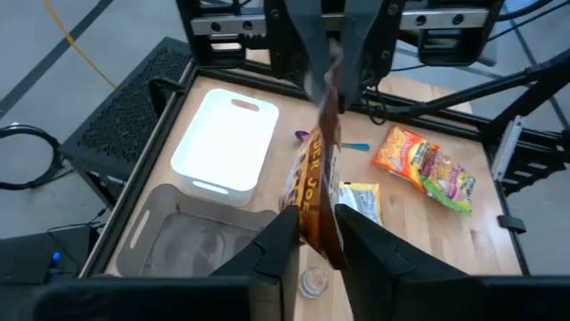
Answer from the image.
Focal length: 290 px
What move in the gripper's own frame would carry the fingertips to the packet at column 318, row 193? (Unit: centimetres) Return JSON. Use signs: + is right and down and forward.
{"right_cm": 0.0, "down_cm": -1.3, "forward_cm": -1.0}
